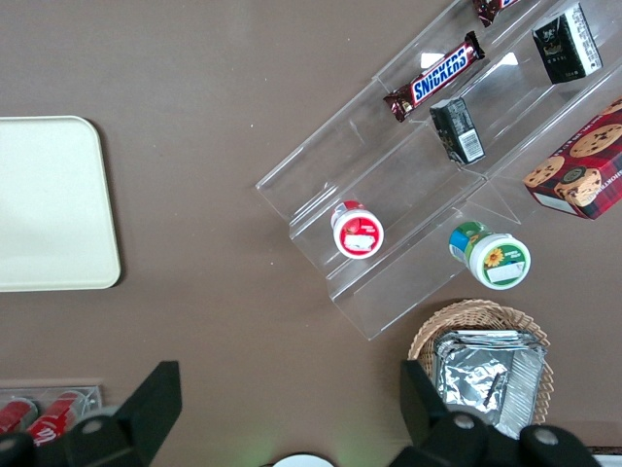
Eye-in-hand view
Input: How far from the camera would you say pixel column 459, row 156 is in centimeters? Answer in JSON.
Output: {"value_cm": 44.7}
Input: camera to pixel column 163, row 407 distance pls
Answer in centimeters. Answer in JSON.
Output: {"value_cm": 12.6}
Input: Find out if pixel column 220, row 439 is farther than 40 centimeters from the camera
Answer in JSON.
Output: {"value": true}
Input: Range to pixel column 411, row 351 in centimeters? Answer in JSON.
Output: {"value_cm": 62.0}
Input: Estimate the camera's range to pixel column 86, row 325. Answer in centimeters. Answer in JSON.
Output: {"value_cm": 63.5}
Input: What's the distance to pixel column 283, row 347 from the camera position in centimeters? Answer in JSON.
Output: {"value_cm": 64.7}
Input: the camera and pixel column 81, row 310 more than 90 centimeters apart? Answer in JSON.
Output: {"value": false}
